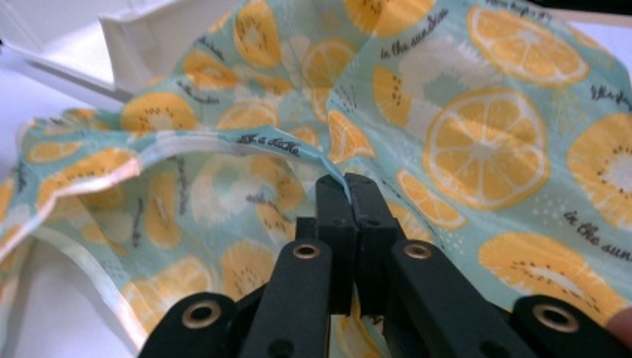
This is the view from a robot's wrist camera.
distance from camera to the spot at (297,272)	6.5 centimetres
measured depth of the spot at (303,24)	18.8 centimetres
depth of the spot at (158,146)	16.5 centimetres
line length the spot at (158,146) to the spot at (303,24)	10.6 centimetres
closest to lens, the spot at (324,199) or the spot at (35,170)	The spot at (324,199)
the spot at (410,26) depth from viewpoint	15.8 centimetres
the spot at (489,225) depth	13.9 centimetres
